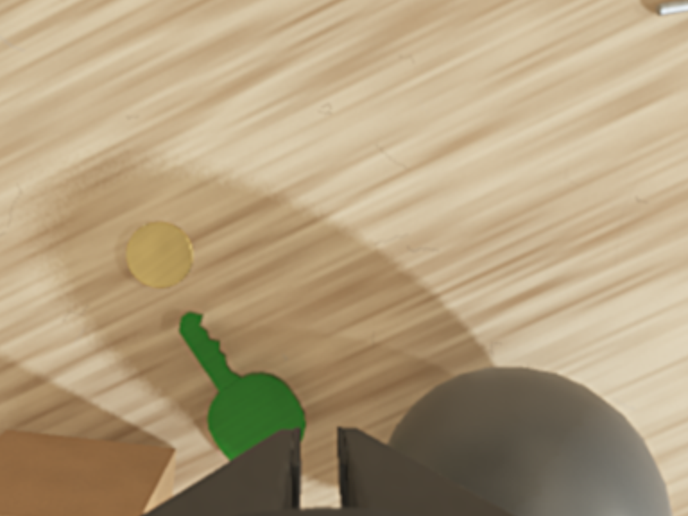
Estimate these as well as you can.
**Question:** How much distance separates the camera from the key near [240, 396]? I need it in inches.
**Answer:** Approximately 7.7 inches.

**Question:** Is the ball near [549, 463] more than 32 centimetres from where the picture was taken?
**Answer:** No.

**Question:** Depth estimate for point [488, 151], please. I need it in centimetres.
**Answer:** Approximately 19.4 centimetres.

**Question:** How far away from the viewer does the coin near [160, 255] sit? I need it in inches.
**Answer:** Approximately 7.6 inches.

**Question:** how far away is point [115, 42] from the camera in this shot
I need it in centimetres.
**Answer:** Approximately 18.8 centimetres.

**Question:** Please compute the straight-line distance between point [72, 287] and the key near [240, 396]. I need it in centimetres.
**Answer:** Approximately 5.6 centimetres.

